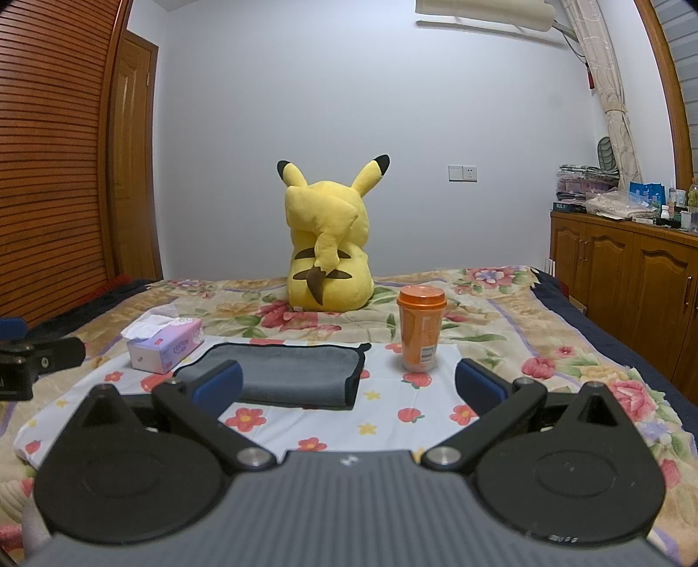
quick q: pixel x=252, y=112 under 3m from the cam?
yes
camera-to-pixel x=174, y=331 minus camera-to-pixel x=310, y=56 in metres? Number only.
-1.02
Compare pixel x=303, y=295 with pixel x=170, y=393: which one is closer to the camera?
pixel x=170, y=393
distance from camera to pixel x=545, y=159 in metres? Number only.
1.61
